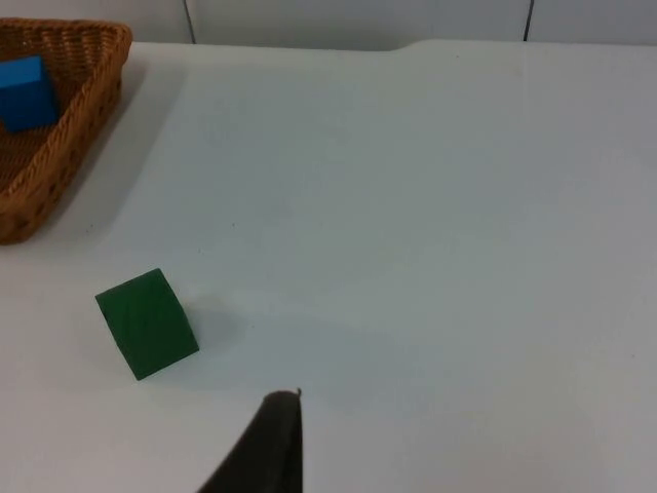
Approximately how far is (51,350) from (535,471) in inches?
13.98

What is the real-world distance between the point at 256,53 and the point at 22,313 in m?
0.401

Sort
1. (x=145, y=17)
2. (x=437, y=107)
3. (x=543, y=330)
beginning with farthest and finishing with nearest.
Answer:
(x=145, y=17)
(x=437, y=107)
(x=543, y=330)

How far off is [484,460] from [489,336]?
0.096 meters

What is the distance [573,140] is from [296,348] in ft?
1.123

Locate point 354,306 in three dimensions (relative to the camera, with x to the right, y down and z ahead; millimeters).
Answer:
(21, 33, 488)

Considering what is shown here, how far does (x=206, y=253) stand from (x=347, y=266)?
0.399ft

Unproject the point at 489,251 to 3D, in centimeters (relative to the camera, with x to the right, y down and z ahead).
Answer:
(13.3, -1.1, 51.7)

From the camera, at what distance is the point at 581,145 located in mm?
596

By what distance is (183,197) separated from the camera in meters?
0.582

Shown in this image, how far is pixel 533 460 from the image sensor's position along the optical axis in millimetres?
400

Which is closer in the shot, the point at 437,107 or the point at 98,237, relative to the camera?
the point at 98,237

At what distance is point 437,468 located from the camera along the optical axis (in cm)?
40.1

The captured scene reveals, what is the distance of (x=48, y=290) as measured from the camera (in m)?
0.518

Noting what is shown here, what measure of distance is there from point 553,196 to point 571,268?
82mm

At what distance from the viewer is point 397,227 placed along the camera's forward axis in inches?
21.28

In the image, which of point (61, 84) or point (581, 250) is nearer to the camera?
point (581, 250)

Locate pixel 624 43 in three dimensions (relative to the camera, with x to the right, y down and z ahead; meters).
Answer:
(0.331, -0.246, 0.702)

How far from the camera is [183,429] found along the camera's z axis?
429mm

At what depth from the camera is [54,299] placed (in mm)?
512

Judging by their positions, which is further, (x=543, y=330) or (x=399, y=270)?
(x=399, y=270)

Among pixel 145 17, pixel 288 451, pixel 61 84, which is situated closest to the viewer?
pixel 288 451

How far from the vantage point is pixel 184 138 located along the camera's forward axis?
2.098 feet
